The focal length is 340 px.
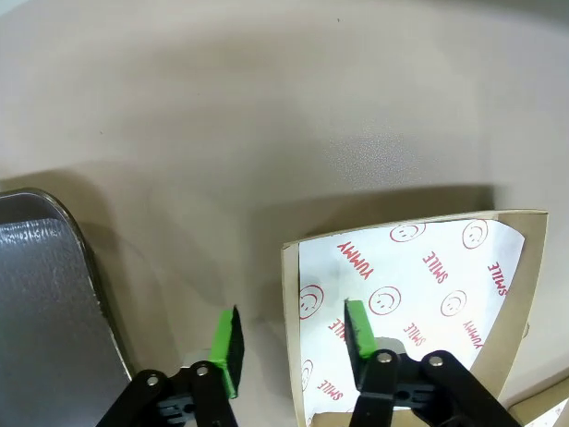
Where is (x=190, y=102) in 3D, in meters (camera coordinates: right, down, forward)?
(-0.041, -0.049, 0.137)

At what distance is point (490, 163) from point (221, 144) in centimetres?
13.5

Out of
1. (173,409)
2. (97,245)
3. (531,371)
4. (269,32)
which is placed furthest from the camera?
(531,371)

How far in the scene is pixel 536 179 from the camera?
154 millimetres

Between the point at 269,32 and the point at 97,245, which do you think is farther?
the point at 97,245

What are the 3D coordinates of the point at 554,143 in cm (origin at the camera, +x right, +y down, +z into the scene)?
(15.9, -4.2, 14.8)

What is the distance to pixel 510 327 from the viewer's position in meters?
0.159

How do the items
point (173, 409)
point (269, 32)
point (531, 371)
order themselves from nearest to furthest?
point (173, 409), point (269, 32), point (531, 371)

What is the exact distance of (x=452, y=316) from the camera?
17.4cm

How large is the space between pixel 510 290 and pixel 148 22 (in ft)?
0.774

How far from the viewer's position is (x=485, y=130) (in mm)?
145

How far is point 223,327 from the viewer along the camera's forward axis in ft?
0.405

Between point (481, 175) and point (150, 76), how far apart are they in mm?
168

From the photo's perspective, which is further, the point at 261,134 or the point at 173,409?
the point at 261,134

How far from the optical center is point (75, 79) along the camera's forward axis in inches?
5.11

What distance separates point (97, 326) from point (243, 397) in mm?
97

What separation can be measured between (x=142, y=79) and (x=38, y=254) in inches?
4.41

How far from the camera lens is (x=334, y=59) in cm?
13.5

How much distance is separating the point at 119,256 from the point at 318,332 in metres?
0.111

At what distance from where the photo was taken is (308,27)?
13.1 centimetres

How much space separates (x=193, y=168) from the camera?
0.476ft

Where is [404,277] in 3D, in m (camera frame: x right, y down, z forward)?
(0.062, 0.033, 0.164)

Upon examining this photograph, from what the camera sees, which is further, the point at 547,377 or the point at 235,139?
the point at 547,377
